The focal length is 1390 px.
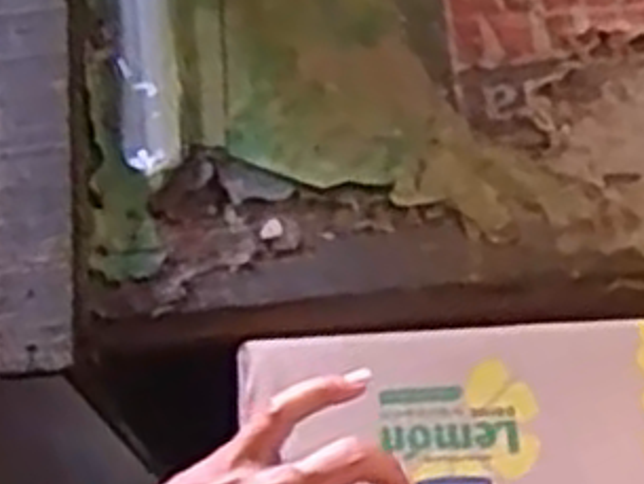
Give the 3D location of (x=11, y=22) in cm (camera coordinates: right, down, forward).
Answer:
(-17.5, -12.4, 78.5)

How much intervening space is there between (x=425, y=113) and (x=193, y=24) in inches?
6.01

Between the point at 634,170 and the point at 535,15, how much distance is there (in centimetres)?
11.2

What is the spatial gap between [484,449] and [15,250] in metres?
0.277

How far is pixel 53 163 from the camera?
2.488 ft

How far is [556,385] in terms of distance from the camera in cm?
64.6

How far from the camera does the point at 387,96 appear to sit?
800 millimetres

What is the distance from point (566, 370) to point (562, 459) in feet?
0.140

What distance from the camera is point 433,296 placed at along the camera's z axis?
77.3cm

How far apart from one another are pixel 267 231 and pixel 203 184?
4.5cm

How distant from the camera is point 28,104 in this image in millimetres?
773

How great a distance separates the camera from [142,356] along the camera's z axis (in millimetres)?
787

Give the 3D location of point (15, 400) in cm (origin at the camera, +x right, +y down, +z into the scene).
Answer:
(-32.4, 16.8, 148.0)

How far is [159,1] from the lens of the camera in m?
0.825

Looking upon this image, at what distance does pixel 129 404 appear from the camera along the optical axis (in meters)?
0.828

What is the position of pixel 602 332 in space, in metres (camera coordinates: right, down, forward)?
(0.133, 0.043, 0.656)

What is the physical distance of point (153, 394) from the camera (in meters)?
0.821

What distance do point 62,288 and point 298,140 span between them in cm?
16.0
